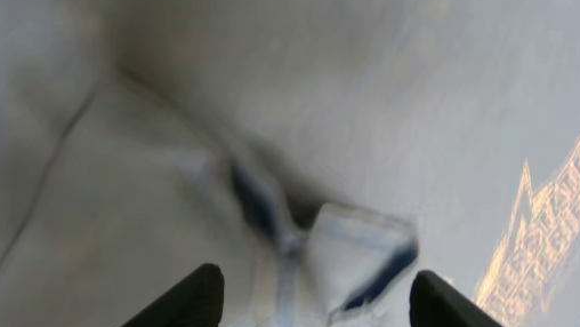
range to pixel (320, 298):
16 centimetres
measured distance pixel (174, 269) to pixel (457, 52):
14 centimetres
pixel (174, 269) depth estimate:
14 centimetres
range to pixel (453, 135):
15 centimetres
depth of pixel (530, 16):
14 centimetres
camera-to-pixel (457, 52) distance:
14 centimetres
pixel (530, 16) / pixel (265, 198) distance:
13 centimetres
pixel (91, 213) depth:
13 centimetres
